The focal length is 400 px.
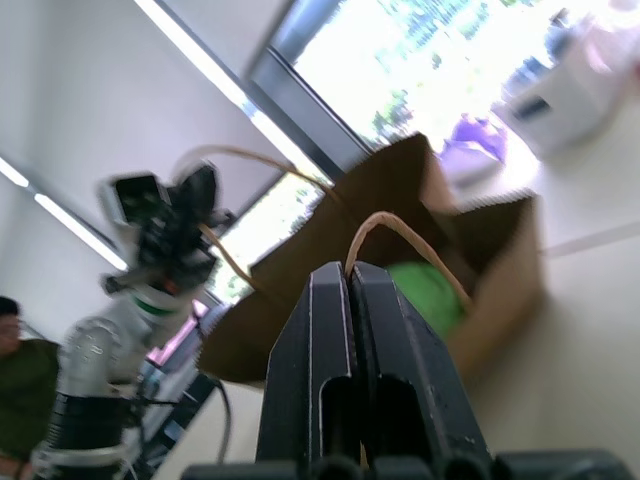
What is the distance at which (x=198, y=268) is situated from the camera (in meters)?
0.314

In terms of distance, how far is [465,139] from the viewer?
0.566 meters

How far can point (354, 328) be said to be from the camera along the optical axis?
0.072 meters

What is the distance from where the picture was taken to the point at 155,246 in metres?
0.286

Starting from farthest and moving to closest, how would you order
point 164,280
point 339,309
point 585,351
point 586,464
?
point 164,280
point 585,351
point 339,309
point 586,464

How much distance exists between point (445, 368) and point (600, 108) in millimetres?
460

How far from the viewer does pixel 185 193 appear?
0.900ft

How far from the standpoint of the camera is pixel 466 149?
0.567 meters

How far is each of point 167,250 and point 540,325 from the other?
25.8 cm

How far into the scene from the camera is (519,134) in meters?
0.473

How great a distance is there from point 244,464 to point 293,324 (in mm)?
28

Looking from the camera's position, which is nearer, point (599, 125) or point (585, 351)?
point (585, 351)

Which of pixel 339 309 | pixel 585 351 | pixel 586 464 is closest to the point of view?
pixel 586 464

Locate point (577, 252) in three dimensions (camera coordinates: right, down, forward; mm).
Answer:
(184, 9, 275)

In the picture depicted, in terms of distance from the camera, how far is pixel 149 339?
0.361 meters

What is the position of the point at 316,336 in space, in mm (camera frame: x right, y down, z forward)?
(0, 17, 68)

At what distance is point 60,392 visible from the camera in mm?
330

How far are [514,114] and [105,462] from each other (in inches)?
21.18

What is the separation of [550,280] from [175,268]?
271 millimetres

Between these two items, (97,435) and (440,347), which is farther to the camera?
(97,435)

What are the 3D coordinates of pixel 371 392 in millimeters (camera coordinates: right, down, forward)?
(9, 24, 62)

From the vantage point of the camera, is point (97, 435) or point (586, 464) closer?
point (586, 464)

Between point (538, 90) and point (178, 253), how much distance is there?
408mm
